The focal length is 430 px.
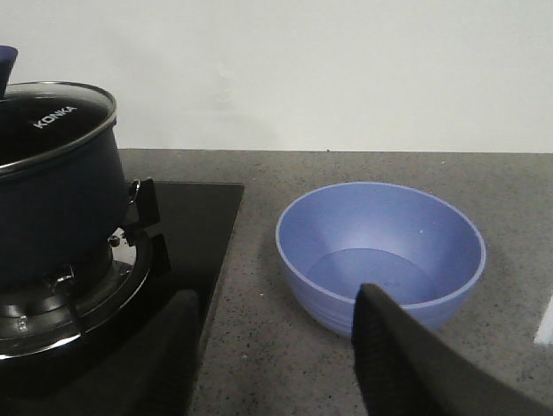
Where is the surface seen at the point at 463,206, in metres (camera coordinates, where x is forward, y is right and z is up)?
(0.484, 0.208, 0.002)

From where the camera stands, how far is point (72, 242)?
29.5 centimetres

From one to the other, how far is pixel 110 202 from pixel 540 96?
21.66 inches

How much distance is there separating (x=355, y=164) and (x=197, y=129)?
0.221 m

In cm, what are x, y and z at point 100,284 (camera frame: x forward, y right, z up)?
(36.5, -14.5, -6.3)

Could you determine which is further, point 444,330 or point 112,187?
point 444,330

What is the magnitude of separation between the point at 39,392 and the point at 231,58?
41.2 cm

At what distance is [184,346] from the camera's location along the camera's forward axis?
0.097m

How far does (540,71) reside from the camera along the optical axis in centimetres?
55.3

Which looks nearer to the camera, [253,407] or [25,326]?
[253,407]

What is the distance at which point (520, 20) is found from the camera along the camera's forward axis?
0.521m

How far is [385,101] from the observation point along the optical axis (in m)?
0.579

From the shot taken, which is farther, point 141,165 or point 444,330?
point 141,165

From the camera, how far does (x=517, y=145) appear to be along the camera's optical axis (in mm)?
609

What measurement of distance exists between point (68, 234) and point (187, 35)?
1.097 feet

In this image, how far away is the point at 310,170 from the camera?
561 mm

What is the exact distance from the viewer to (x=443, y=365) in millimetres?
76
